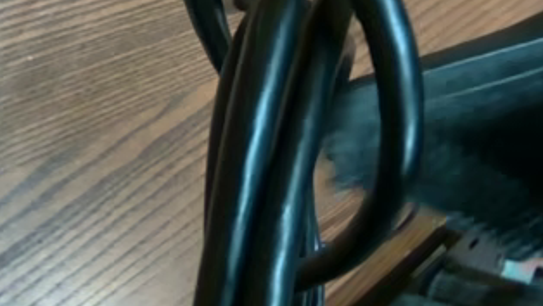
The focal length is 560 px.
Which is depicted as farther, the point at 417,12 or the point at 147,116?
the point at 417,12

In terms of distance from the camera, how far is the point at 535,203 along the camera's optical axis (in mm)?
106

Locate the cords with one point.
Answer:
(267, 139)

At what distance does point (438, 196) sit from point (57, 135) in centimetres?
20.7

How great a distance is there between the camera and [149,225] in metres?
0.303

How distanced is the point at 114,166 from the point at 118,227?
0.032 metres

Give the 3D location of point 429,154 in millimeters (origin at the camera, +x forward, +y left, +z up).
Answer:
(102, -28, 0)

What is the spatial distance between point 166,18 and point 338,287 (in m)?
0.234

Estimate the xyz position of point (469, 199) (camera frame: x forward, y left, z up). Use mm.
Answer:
(103, -35, -8)

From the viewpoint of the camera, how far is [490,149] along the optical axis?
0.327 ft

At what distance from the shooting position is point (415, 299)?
432 millimetres

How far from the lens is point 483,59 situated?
3.88 inches

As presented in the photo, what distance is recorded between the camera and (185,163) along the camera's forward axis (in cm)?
31.4

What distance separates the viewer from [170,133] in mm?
305

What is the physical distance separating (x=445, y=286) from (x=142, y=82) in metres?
0.282

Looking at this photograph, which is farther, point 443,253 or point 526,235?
point 443,253

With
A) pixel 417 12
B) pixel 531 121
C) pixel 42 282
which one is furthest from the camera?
pixel 417 12

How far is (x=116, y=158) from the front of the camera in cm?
28.5
